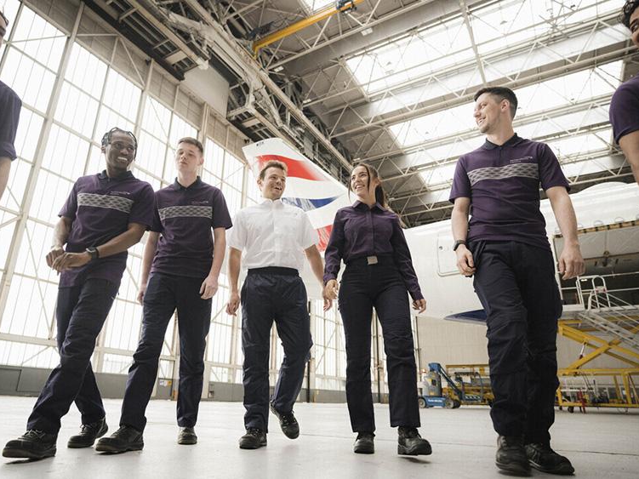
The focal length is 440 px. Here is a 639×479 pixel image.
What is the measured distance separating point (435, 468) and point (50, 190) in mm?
13595

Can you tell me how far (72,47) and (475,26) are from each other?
1351 cm

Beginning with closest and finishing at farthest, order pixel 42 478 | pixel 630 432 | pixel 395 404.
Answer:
pixel 42 478
pixel 395 404
pixel 630 432

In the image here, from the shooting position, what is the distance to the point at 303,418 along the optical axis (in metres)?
6.49

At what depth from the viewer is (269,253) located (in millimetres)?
3339

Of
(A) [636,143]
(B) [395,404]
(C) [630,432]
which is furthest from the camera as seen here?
(C) [630,432]

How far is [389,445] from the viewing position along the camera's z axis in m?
3.09

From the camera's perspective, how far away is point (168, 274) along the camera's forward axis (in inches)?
118

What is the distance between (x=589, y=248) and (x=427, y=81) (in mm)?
11116

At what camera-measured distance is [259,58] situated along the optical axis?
16743 mm

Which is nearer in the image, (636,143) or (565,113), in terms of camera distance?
(636,143)

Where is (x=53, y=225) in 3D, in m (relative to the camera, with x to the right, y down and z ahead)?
(-8.10, -0.41, 12.64)

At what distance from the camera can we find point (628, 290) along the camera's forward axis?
28.7 ft

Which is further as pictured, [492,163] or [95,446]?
[492,163]

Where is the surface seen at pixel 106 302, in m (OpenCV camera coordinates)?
(-1.32, 0.39, 2.61)

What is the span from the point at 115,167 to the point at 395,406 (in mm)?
2439

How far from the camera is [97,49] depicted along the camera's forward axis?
13983mm

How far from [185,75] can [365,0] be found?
24.0 ft

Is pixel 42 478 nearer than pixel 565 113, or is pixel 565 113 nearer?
pixel 42 478

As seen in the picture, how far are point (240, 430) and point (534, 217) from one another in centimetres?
302

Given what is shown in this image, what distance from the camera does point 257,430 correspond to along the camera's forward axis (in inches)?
112

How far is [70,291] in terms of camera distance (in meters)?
2.63

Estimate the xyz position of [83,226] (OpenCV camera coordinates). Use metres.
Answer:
(-1.57, -0.08, 2.78)
